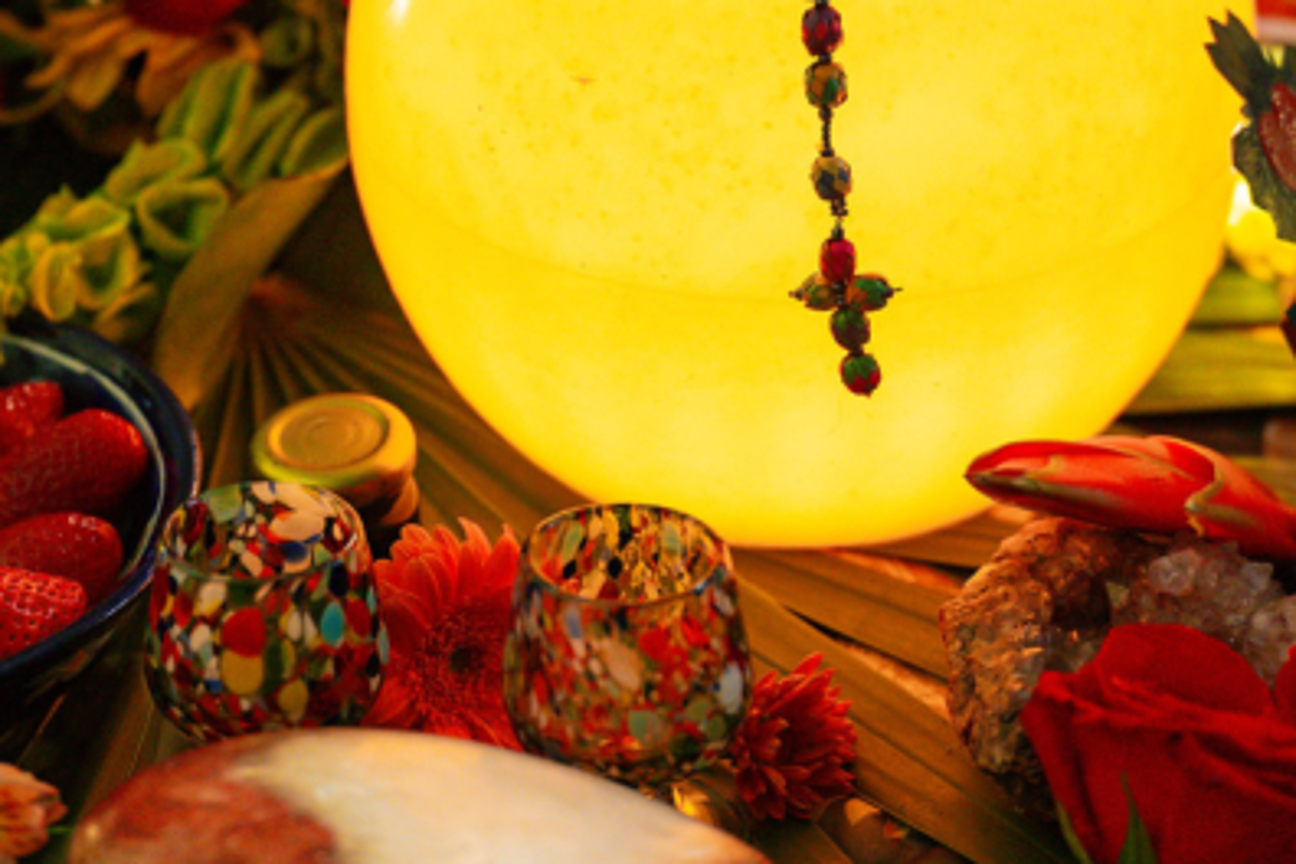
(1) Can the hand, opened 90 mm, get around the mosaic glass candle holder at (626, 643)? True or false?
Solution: true
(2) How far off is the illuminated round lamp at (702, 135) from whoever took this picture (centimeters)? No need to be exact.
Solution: 73 cm
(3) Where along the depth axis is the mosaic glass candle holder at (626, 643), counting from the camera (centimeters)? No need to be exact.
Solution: 70 cm
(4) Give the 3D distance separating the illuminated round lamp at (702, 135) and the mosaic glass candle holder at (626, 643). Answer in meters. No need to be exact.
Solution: 0.12 m
